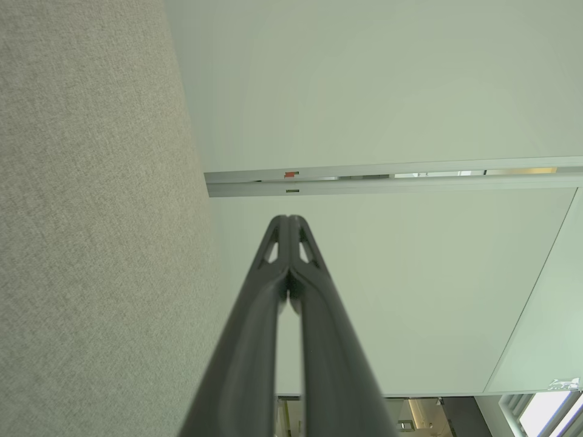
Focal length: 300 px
Taking the spot at pixel (129, 334) as the reference, the spot at pixel (391, 260) is farther away by 658 mm.
From where the picture was taken, the spot at pixel (576, 370) is about 1132 mm away.
The distance from the camera to the spot at pixel (109, 67) comes out to 212 mm.
Of the spot at pixel (104, 275) and the spot at pixel (286, 140), nearest the camera position is the spot at pixel (104, 275).
In camera coordinates, the spot at pixel (538, 202) has a depth of 781 mm.
